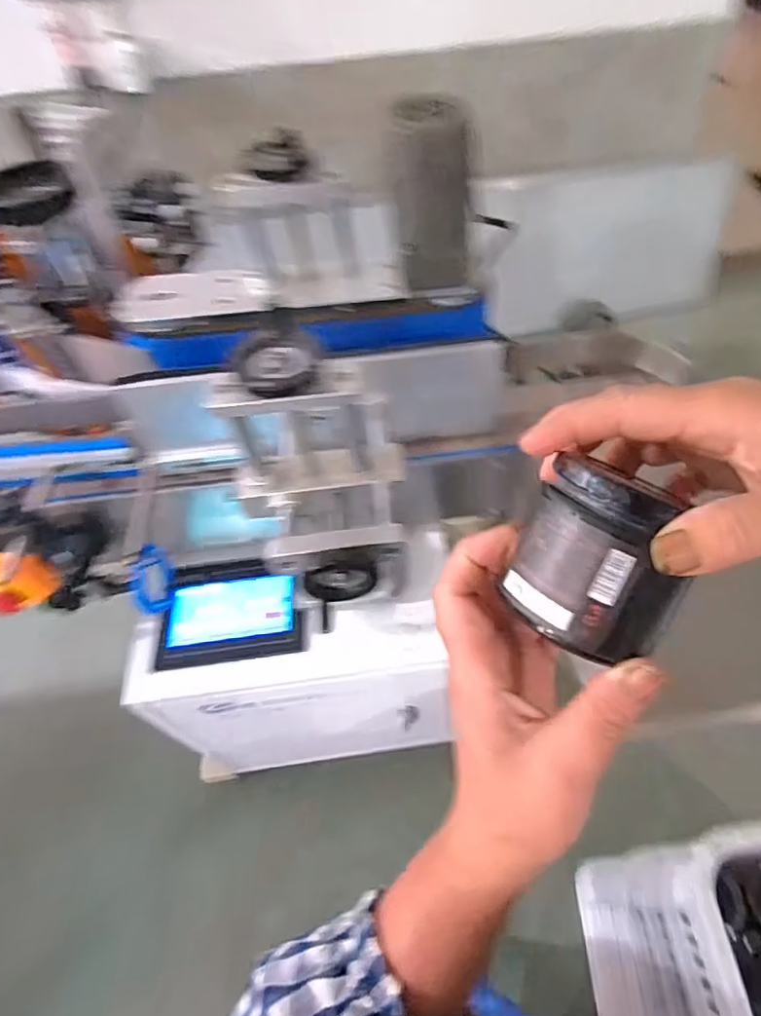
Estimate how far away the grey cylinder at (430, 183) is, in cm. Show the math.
Edge pixels: (429, 95), (432, 296)
Physical size ≈ 21.9 cm
Size in the image = sqrt((432 - 429)^2 + (296 - 95)^2) = 201 px
Focal length ≈ 570 px
Depth = focal length * physical size / size in the image = 570 * 21.9 / 201 = 62.1 cm
